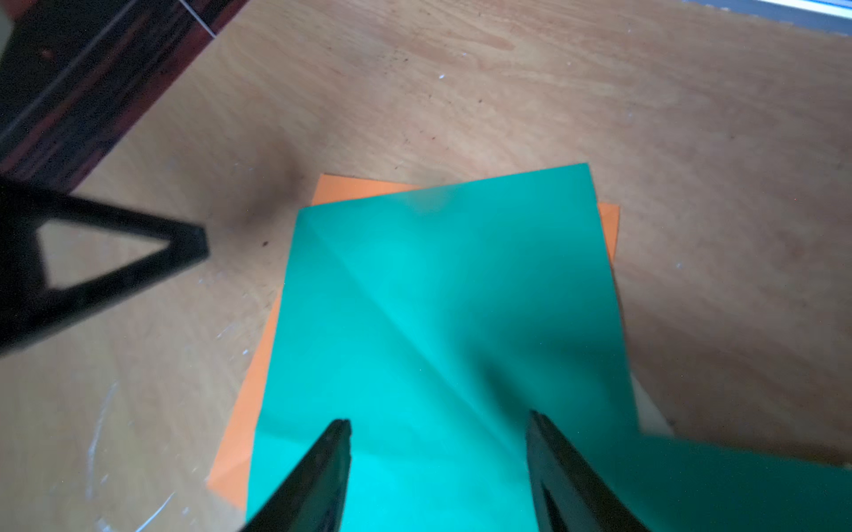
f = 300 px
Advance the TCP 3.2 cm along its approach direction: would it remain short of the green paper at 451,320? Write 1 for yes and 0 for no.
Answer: 1
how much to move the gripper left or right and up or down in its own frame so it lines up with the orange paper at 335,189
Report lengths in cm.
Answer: Move 6.8 cm to the left and 3.8 cm up.
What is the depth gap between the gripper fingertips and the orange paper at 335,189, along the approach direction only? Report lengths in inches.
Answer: 5.7 in ahead.
